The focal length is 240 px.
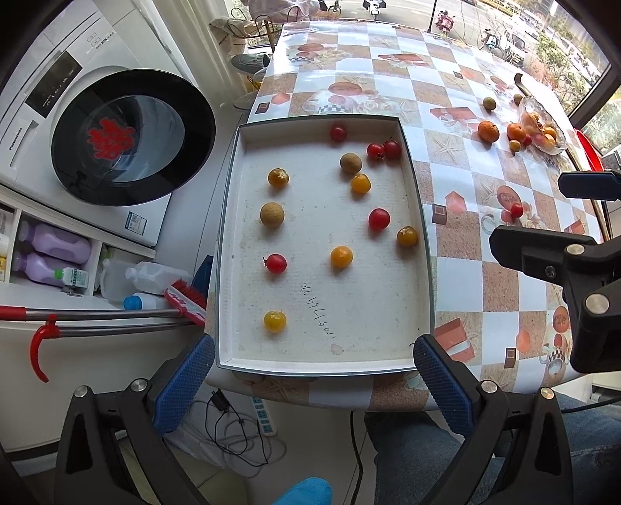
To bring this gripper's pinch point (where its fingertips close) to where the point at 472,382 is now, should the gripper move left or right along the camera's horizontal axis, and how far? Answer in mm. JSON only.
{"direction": "right", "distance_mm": 59}

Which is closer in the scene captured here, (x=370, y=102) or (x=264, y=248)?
(x=264, y=248)

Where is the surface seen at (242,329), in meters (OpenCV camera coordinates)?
(-0.077, 0.070, 0.248)

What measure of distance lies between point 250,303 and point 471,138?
0.393 meters

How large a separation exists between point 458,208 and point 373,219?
0.406 feet

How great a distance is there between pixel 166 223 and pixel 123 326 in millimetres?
676

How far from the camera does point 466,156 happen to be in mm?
267

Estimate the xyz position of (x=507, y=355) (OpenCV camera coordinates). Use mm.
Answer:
(247, 113, 213)

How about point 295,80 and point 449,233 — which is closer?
point 449,233

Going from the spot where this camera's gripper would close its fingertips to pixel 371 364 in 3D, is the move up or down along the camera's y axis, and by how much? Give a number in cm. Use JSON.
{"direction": "down", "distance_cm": 6.6}

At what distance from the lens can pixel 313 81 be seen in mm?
313

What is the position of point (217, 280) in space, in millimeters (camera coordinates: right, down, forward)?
(-97, 15, 231)

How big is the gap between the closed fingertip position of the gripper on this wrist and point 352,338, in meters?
0.120

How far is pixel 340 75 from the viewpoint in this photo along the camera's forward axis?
0.311 m

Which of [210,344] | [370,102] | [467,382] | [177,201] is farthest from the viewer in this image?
[177,201]

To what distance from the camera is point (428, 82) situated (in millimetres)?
296

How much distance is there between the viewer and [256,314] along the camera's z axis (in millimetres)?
249

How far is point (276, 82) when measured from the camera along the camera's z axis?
0.321 metres

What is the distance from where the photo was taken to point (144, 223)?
0.765m

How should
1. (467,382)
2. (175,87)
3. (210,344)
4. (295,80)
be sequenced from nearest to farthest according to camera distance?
1. (467,382)
2. (210,344)
3. (295,80)
4. (175,87)

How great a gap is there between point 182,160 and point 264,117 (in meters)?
0.429

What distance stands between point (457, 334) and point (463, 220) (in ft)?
0.455

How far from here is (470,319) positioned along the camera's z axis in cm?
23.2

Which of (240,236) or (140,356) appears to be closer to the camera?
(240,236)

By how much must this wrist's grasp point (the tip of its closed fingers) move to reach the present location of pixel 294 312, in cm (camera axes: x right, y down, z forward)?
(-1.9, 1.3, 11.5)

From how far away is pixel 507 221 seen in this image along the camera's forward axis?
0.806 ft

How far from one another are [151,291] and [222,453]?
709 mm
